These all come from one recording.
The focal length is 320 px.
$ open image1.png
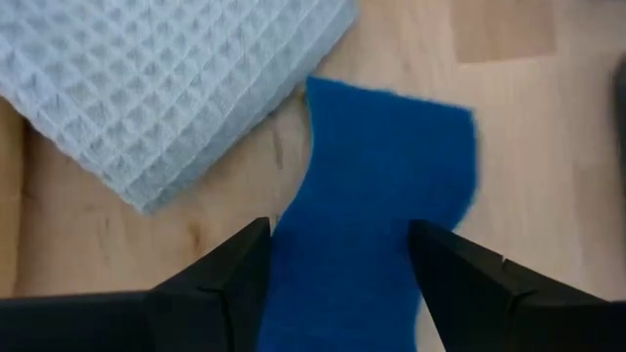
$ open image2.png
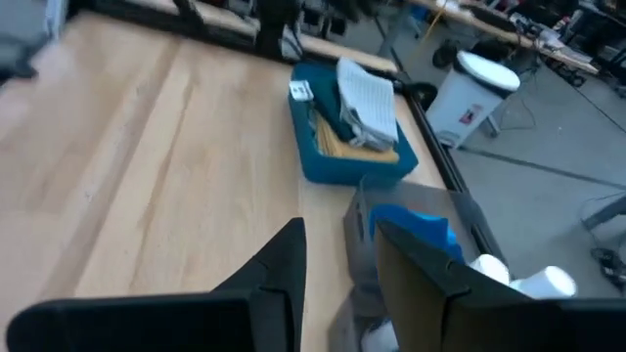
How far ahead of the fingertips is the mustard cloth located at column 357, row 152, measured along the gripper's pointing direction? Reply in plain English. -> 40.1 cm forward.
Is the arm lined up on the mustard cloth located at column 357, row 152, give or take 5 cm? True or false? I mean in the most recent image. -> false
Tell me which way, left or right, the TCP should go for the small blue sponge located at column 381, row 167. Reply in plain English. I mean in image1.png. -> Right, I think.
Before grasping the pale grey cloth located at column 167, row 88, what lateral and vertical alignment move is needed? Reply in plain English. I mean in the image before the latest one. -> Jog 5.2 cm left and 4.8 cm up.
